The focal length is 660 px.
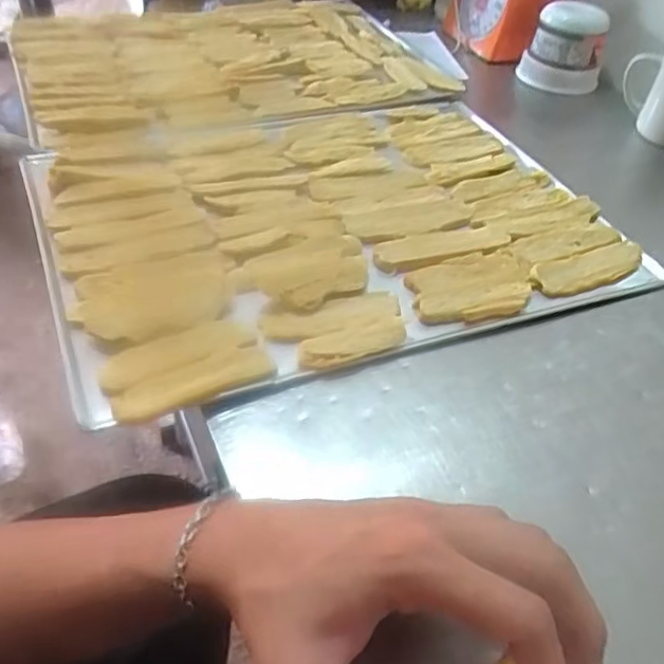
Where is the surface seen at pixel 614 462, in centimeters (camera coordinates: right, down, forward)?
(16.7, 7.7, 39.6)

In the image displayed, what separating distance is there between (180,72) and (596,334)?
1.648ft

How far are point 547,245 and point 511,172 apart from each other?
0.11m

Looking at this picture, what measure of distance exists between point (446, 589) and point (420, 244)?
31.7 centimetres

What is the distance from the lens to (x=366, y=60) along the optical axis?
0.75 meters

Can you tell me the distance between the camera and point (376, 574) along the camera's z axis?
0.26m

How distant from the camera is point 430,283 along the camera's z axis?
490 millimetres

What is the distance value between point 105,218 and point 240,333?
0.16m

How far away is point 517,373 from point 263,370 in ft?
0.55

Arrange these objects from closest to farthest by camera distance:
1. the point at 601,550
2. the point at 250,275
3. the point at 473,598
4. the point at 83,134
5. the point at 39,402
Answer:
the point at 473,598 → the point at 601,550 → the point at 250,275 → the point at 83,134 → the point at 39,402

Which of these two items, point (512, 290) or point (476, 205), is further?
point (476, 205)

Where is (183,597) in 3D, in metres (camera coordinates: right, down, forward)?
(-0.066, 0.119, 0.294)

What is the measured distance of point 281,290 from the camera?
465 millimetres

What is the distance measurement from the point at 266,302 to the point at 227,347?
2.08 inches

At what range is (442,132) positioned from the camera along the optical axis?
657 mm

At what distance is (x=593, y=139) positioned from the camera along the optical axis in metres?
0.74

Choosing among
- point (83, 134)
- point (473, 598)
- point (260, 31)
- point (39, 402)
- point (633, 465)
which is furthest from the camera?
point (39, 402)

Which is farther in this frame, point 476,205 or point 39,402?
point 39,402

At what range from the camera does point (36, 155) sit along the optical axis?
552 millimetres

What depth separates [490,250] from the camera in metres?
0.53

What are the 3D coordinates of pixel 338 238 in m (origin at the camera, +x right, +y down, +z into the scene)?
(0.005, -0.073, 0.517)

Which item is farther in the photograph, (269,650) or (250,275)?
(250,275)

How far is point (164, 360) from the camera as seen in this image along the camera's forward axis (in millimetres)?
409
